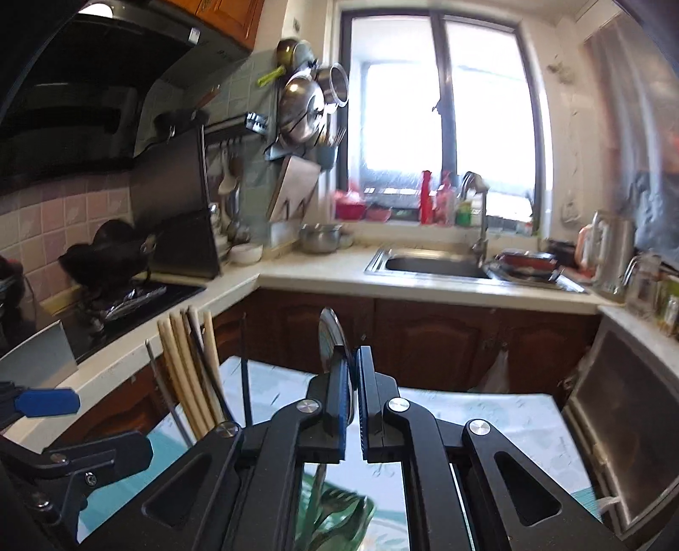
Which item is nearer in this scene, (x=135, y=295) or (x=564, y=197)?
(x=135, y=295)

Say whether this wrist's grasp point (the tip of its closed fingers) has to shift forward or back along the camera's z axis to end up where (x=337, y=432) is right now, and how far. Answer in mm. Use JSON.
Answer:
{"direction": "back", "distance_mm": 59}

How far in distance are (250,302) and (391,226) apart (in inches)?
27.65

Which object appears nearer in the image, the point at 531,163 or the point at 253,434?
the point at 253,434

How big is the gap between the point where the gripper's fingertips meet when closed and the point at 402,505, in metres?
0.250

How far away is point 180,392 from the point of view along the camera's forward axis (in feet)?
0.465

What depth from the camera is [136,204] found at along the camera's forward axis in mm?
632

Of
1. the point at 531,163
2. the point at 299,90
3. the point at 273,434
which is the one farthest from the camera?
the point at 531,163

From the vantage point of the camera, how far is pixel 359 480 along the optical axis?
0.271 m

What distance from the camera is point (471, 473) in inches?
2.16

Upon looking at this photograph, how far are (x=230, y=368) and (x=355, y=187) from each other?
1.028m

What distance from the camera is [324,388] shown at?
91mm

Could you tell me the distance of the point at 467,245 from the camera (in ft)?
3.466

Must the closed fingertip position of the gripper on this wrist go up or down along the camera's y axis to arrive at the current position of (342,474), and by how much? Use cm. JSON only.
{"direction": "down", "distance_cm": 20.1}

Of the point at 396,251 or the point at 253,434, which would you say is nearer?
the point at 253,434

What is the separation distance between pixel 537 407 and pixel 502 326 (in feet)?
0.870

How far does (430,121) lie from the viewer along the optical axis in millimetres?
1037

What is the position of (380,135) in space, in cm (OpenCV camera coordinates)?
(15.3, -77.7, 113.0)

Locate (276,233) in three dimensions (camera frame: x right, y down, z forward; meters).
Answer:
(-0.257, -0.205, 0.882)

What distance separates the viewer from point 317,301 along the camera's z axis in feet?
2.245

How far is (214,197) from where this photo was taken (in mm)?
795

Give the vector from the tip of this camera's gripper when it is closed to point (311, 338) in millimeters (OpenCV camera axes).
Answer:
(-108, 95, 599)

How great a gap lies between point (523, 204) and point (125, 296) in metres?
1.544

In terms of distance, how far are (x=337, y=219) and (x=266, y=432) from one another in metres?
1.174

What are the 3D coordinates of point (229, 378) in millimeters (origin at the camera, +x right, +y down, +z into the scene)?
(-232, 168, 451)

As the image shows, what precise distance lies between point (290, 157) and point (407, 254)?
0.575 meters

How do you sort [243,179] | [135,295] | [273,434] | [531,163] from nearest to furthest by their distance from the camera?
[273,434]
[135,295]
[243,179]
[531,163]
